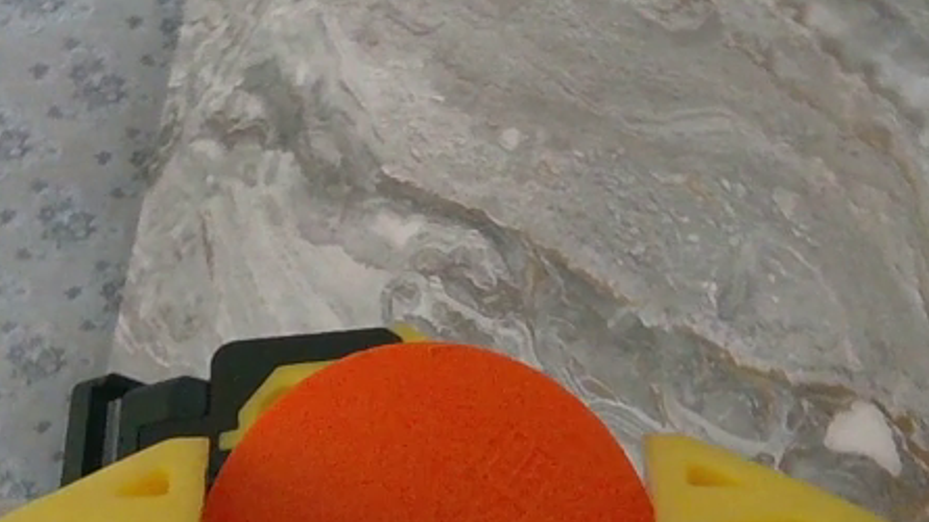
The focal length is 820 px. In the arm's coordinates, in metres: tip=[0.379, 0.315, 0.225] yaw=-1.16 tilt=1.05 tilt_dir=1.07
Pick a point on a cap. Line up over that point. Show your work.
Cap: at (429, 512)
Spot straight below the gripper: (419, 487)
Gap right in the picture ≈ 0.010 m
Gap up in the picture ≈ -0.002 m
Picture right, in the arm's axes = (cos(yaw), sin(yaw)) = (cos(-1.16), sin(-1.16)) = (0.399, -0.917)
Picture up, in the arm's axes = (-sin(yaw), cos(yaw)) = (0.917, 0.399)
Move = gap right · picture right + gap up · picture up = 0.010 · (0.399, -0.917) + (-0.002) · (0.917, 0.399) = (0.002, -0.010) m
Target = tip + move = (0.379, 0.315) + (0.002, -0.010) = (0.381, 0.305) m
Distance to move = √(0.002² + (-0.010)²) = 0.010 m
Already lined up (within 0.02 m)? 0.010 < 0.02, so yes
